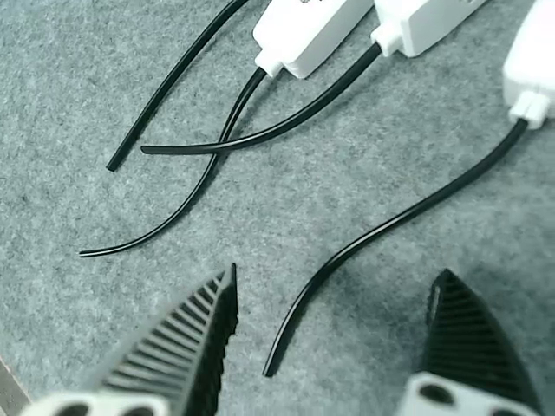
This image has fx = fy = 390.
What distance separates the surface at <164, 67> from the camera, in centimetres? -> About 20.1 centimetres
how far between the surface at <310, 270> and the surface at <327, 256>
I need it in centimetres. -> About 0.8 centimetres
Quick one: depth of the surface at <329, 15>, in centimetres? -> About 15.0 centimetres
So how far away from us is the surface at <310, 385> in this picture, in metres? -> About 0.142 metres
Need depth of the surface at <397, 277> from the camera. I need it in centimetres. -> About 13.8 centimetres
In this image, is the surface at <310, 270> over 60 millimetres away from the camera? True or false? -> True
